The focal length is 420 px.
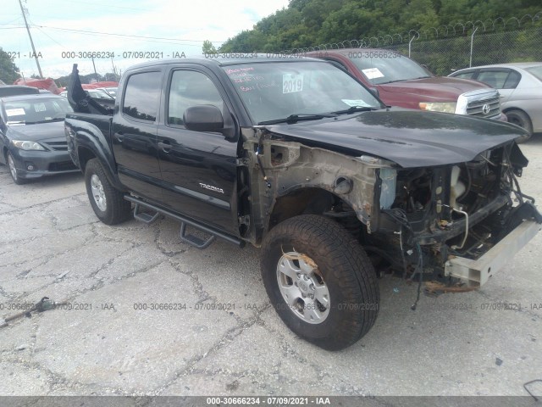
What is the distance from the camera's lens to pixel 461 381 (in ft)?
8.48

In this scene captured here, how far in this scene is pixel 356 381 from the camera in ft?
8.71

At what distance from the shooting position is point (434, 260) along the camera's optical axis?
8.53ft

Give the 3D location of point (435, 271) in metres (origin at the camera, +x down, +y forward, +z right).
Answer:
(0.42, 2.61, 1.01)

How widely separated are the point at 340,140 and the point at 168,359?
191 centimetres

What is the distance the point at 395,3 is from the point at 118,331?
25750 mm

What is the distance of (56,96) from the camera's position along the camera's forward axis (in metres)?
9.73

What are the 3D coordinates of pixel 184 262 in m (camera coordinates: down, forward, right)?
(0.61, 4.43, -0.91)

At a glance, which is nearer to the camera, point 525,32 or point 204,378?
point 204,378

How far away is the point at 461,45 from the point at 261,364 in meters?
15.8

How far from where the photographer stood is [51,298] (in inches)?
154

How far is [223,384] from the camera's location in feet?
8.87

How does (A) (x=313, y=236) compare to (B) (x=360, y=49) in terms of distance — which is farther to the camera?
(B) (x=360, y=49)

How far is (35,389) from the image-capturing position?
9.11ft

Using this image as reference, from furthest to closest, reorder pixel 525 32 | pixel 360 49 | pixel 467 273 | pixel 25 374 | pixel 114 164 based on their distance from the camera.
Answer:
1. pixel 525 32
2. pixel 360 49
3. pixel 114 164
4. pixel 25 374
5. pixel 467 273

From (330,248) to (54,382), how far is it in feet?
6.70

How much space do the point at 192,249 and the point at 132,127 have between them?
4.75 feet

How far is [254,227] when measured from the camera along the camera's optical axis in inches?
131

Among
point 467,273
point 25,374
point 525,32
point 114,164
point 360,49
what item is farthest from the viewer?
point 525,32

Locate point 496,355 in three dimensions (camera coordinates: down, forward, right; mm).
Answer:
(993, 2770, 1474)

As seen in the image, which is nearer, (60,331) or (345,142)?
(345,142)

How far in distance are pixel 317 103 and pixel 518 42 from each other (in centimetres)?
1367

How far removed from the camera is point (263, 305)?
3.53m
